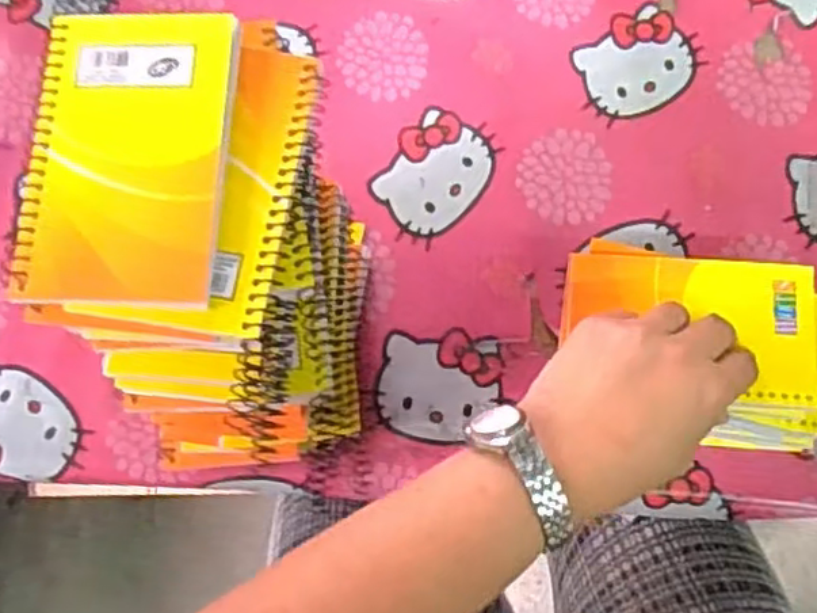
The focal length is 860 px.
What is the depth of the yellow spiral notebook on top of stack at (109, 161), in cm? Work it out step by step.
Edges: (142, 14), (107, 305)
Real size ≈ 12.4 cm
Apparent size = √((142 - 107)² + (305 - 14)²) = 293 px
Distance = focal length × real size / apparent size = 860 × 12.4 / 293 = 36.4 cm
